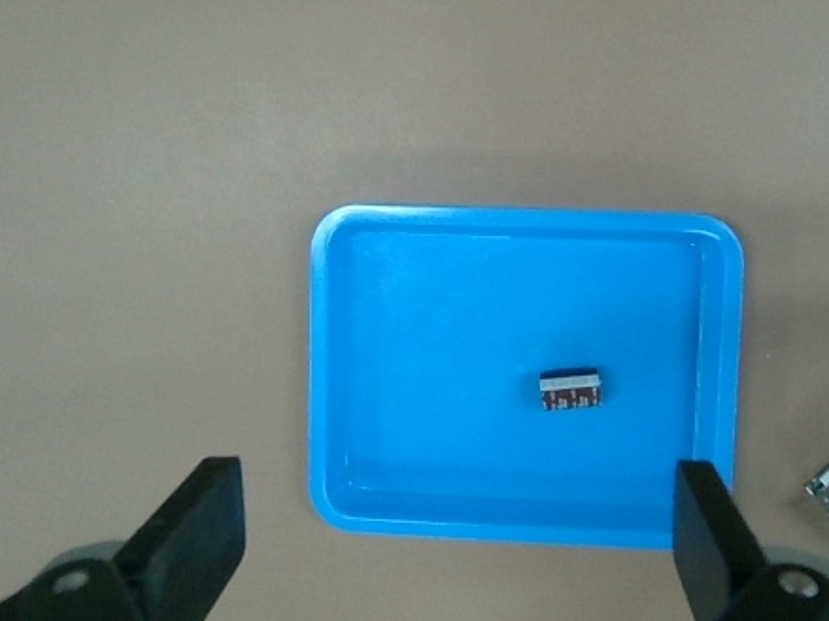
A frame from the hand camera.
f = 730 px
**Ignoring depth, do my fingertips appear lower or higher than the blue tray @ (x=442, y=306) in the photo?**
lower

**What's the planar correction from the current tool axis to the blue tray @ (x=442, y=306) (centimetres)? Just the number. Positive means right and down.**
(-4.1, 4.2)

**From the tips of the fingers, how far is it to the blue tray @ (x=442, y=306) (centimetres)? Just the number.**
43.5

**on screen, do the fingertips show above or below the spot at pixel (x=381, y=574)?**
above

